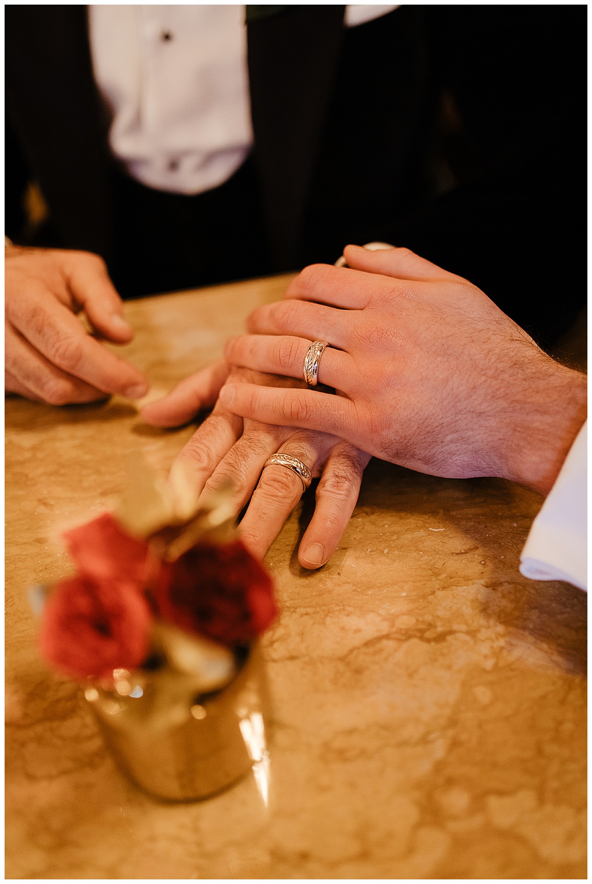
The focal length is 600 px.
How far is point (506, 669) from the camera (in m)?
0.315
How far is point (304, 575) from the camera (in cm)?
36.3
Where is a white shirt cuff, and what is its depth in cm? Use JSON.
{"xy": [561, 524], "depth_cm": 32.5}
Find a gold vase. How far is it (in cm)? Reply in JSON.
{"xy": [186, 729], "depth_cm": 24.5}
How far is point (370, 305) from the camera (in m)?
0.431
